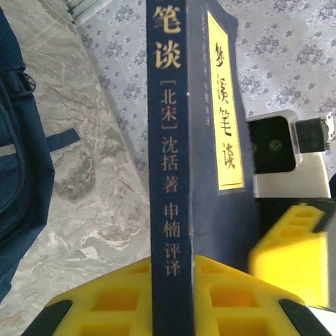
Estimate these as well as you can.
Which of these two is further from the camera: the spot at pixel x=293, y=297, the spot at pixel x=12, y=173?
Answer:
spot at pixel x=12, y=173
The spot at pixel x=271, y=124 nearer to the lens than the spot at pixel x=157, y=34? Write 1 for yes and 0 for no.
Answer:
0
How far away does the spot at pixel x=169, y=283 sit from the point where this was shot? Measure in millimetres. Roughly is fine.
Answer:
54
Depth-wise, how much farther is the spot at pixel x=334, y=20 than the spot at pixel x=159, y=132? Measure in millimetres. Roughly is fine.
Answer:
451
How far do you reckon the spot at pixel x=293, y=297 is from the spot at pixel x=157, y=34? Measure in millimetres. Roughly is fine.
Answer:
68
